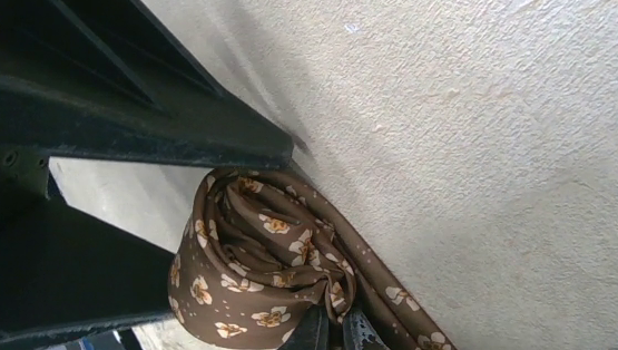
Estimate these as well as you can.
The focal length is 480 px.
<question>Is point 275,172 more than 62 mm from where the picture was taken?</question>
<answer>Yes.</answer>
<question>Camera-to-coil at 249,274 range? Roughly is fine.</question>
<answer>131 mm.</answer>
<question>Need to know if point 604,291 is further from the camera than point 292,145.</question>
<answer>No.</answer>
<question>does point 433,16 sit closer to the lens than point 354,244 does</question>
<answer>Yes.</answer>
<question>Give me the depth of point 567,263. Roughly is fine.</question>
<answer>101 mm.</answer>
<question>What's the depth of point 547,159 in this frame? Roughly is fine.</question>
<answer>99 mm.</answer>
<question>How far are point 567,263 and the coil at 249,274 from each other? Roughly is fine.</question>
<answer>79 mm.</answer>
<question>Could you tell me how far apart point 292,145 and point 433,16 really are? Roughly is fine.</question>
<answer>56 mm.</answer>
